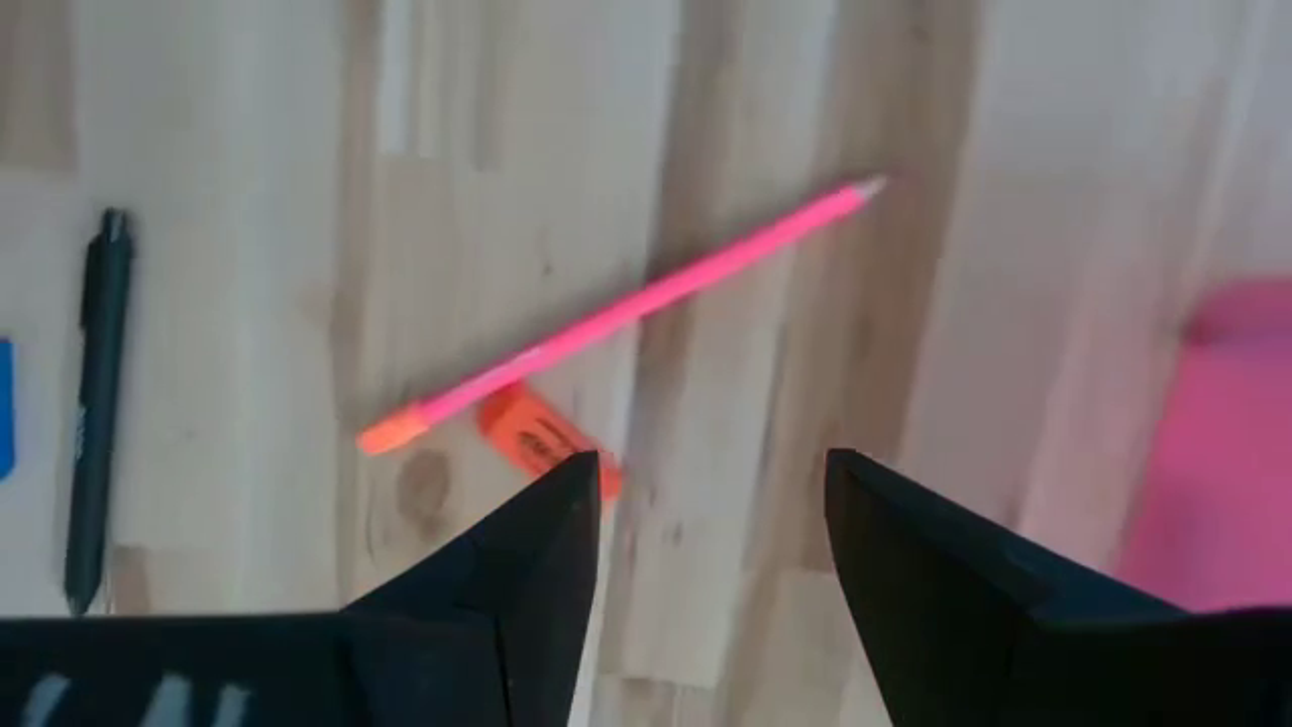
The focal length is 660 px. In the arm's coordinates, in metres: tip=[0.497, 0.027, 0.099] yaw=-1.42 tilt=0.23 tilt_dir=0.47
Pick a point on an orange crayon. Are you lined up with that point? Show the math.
Orange crayon: at (537, 433)
Going straight down, the gripper lands at: (714, 376)
Error right in the picture ≈ -0.056 m
Error up in the picture ≈ -0.018 m
Picture right, in the arm's axes = (cos(yaw), sin(yaw)) = (cos(-1.42), sin(-1.42)) = (0.150, -0.989)
Picture up, in the arm's axes = (-sin(yaw), cos(yaw)) = (0.989, 0.150)
Move = error right × picture right + error up × picture up = -0.056 × (0.150, -0.989) + (-0.018) × (0.989, 0.150) = (-0.026, 0.053) m
Target = tip + move = (0.497, 0.027) + (-0.026, 0.053) = (0.471, 0.080) m
Length of the move = √((-0.026)² + 0.053²) = 0.059 m
Lined up (within 0.02 m)? 0.059 ≥ 0.02, so no
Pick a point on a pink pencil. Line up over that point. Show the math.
Pink pencil: at (628, 305)
Going straight down, the gripper lands at: (714, 376)
Error right in the picture ≈ -0.027 m
Error up in the picture ≈ 0.022 m
Picture right, in the arm's axes = (cos(yaw), sin(yaw)) = (cos(-1.42), sin(-1.42)) = (0.150, -0.989)
Picture up, in the arm's axes = (-sin(yaw), cos(yaw)) = (0.989, 0.150)
Move = error right × picture right + error up × picture up = -0.027 × (0.150, -0.989) + 0.022 × (0.989, 0.150) = (0.018, 0.030) m
Target = tip + move = (0.497, 0.027) + (0.018, 0.030) = (0.515, 0.057) m
Length of the move = √(0.018² + 0.030²) = 0.035 m
Lined up already (within 0.02 m)? 0.035 ≥ 0.02, so no
